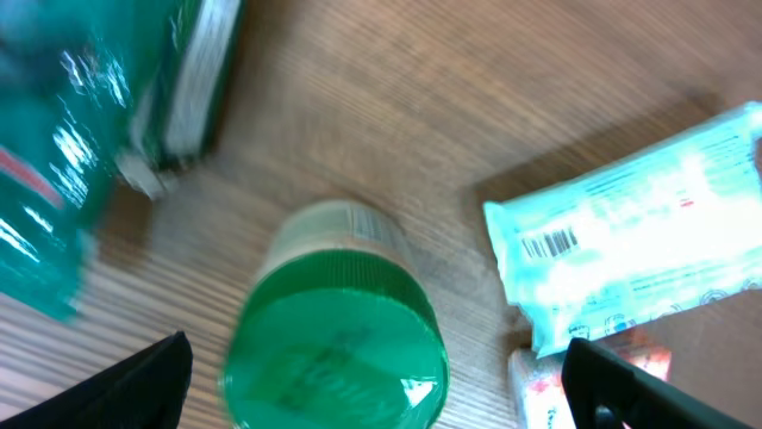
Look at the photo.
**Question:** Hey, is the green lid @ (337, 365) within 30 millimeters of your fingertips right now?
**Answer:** Yes.

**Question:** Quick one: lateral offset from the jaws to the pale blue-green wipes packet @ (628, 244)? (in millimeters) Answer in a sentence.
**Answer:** The side offset from the fingertips to the pale blue-green wipes packet @ (628, 244) works out to 108 millimeters right.

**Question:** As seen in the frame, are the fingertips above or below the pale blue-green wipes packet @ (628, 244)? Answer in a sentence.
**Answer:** The fingertips appear below the pale blue-green wipes packet @ (628, 244) in the frame.

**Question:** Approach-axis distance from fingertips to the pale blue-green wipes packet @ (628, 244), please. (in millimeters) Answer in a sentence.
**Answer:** Along the tool axis, the pale blue-green wipes packet @ (628, 244) sits beyond the tool tip by 74 millimeters.

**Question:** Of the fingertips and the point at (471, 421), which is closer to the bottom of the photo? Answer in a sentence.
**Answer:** The point at (471, 421) is closer to the bottom edge than the fingertips.

